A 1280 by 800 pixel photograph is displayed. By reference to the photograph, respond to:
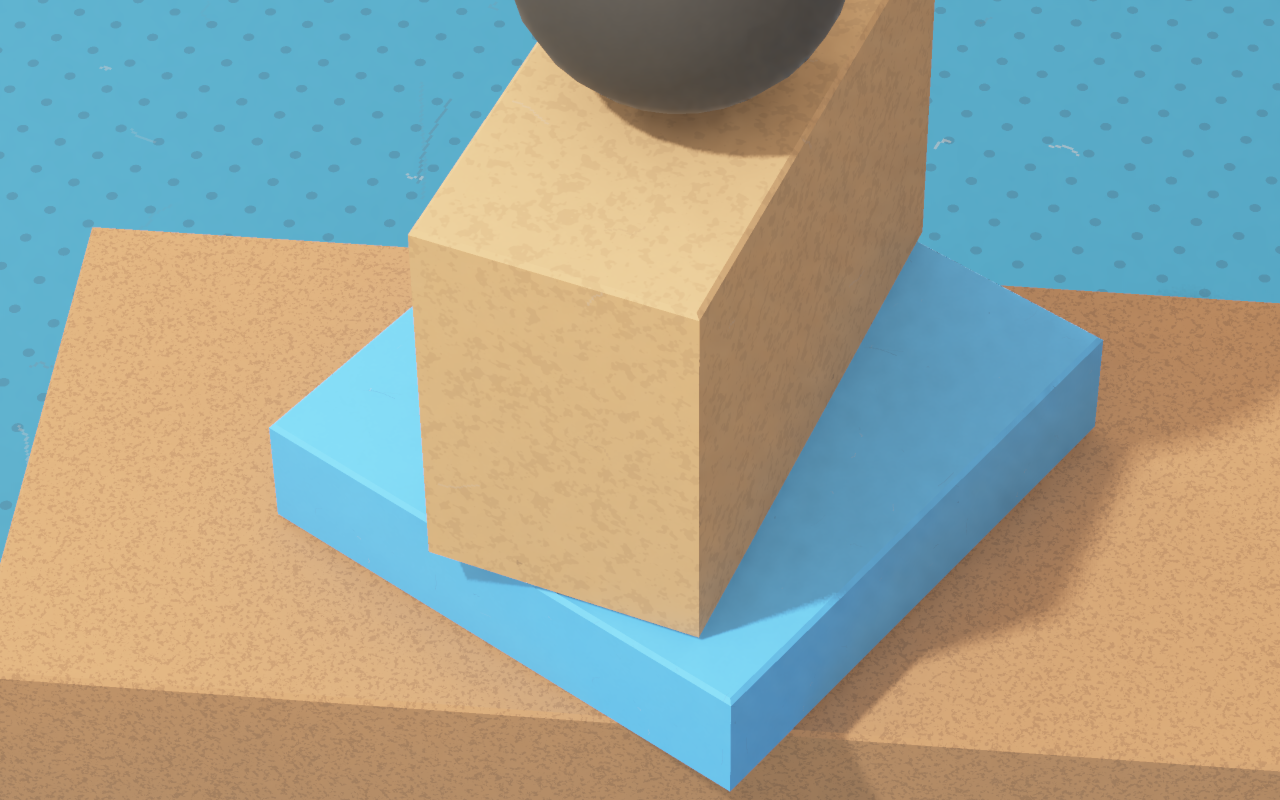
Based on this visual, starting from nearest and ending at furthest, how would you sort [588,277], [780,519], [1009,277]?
[588,277] → [780,519] → [1009,277]

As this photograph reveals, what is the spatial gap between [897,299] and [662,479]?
96mm

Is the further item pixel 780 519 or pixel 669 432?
pixel 780 519

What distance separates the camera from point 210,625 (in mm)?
750

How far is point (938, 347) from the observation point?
0.762 meters

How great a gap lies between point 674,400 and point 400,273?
146 millimetres

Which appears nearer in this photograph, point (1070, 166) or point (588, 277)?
point (588, 277)

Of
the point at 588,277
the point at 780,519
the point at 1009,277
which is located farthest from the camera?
the point at 1009,277

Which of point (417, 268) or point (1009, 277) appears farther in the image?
point (1009, 277)

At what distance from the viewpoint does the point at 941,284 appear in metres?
0.773

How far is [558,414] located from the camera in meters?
0.689

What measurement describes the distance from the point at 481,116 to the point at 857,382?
0.682 ft

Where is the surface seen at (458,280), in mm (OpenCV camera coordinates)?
(-29, -19, 677)

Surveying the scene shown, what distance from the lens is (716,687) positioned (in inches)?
27.86

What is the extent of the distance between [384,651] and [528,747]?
0.030 metres

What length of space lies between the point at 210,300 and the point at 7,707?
0.097 metres

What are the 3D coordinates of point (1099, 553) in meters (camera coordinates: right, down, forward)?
(0.081, 0.027, 0.760)

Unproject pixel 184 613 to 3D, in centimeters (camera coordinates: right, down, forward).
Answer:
(-8.0, 3.7, 75.2)

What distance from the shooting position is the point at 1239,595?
75.2 centimetres

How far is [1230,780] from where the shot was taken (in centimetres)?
72.9

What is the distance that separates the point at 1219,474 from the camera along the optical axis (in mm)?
773

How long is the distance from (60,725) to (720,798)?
116mm

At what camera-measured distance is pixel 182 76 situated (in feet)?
3.122
